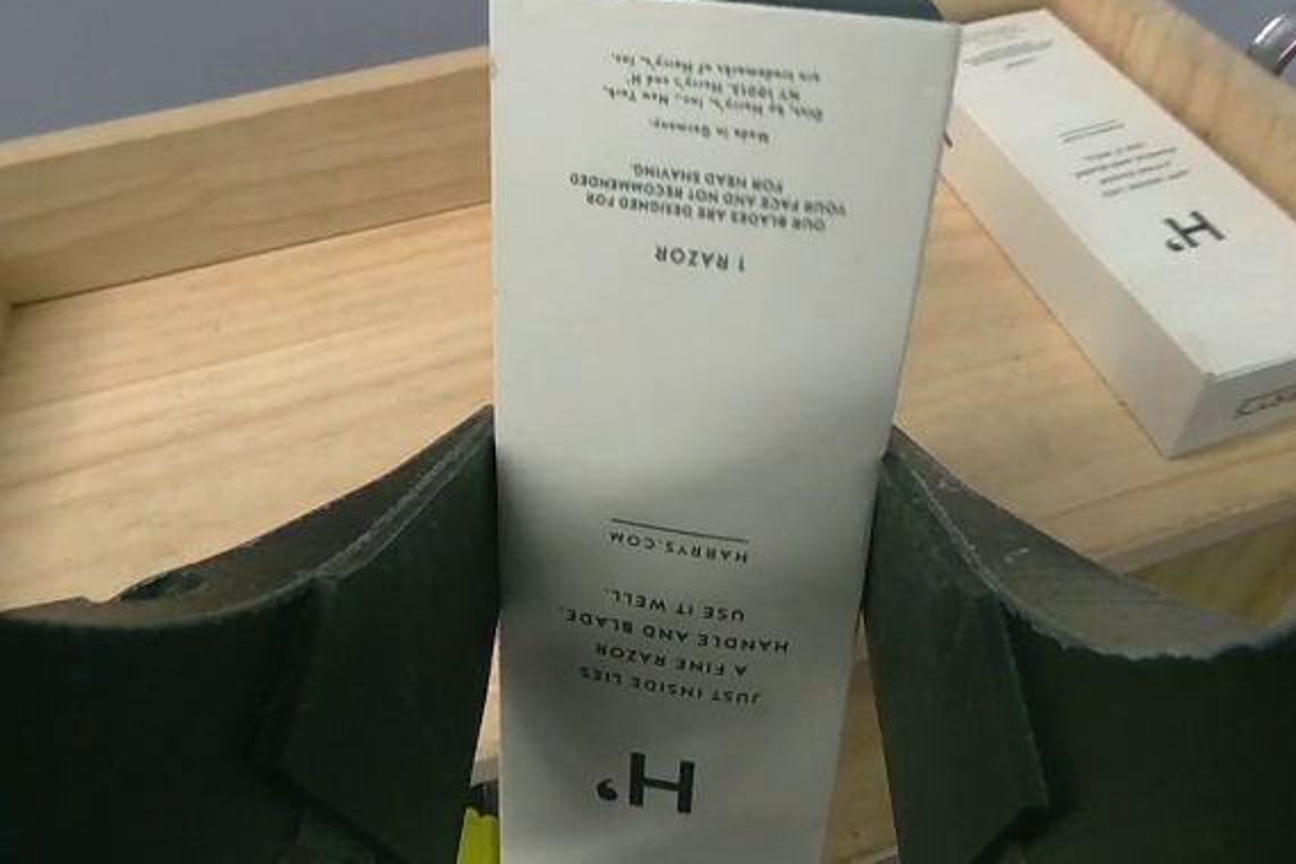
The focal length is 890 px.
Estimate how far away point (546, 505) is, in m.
0.124
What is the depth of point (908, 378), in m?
0.251
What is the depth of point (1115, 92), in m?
0.283
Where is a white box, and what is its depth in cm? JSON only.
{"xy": [1224, 324], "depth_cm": 21.5}
